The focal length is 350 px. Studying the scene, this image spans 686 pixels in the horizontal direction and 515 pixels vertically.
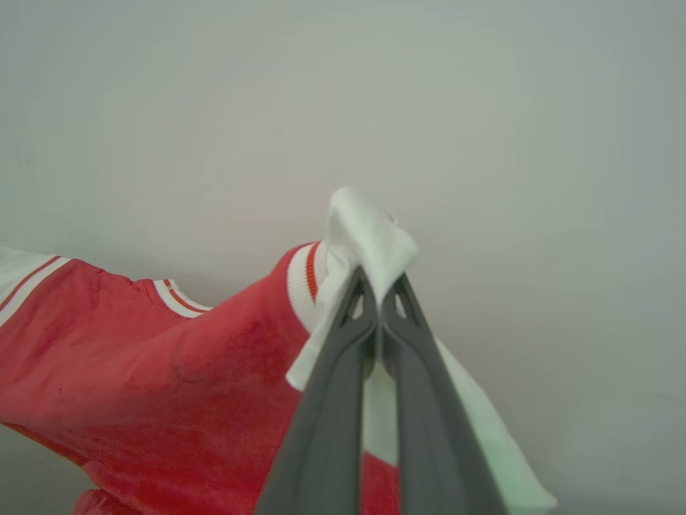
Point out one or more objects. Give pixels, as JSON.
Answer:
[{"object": "garment", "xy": [133, 372]}]

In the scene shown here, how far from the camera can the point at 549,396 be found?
30.3 centimetres

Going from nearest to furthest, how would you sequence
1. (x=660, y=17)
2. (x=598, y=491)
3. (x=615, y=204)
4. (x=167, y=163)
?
(x=660, y=17) → (x=615, y=204) → (x=167, y=163) → (x=598, y=491)

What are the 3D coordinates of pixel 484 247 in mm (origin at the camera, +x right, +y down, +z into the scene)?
(103, -8, 246)

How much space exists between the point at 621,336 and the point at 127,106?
0.41 metres

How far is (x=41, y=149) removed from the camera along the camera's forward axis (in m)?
0.30

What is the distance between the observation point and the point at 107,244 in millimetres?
336

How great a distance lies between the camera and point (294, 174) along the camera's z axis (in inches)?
10.04

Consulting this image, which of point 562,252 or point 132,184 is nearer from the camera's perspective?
point 562,252

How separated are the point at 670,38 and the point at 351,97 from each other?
180mm

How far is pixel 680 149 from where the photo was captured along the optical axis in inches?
7.25

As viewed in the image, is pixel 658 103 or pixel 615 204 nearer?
pixel 658 103

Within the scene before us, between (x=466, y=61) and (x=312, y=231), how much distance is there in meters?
0.16

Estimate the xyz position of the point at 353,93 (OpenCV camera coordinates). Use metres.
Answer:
(0.006, -0.104, 0.218)

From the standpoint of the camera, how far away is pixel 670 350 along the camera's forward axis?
0.816 ft

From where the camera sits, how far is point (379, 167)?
23.7cm

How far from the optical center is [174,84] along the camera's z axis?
9.63 inches

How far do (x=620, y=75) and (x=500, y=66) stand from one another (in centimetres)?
6.6
